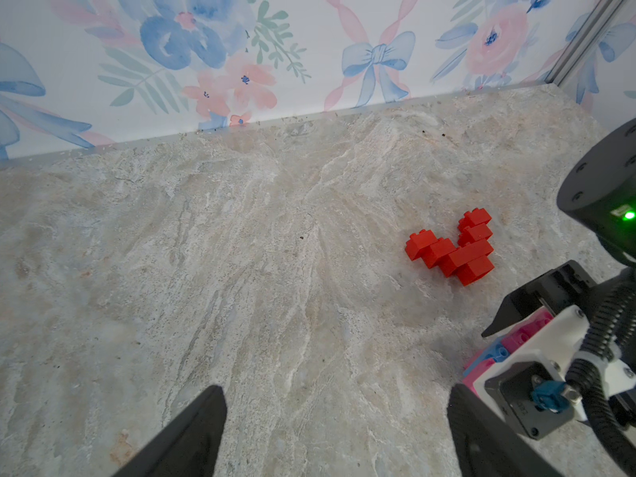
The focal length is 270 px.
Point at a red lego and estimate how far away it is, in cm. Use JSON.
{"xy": [419, 242], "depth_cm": 35.0}
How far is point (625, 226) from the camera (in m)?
0.13
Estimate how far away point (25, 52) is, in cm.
32.4
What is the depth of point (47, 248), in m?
0.33
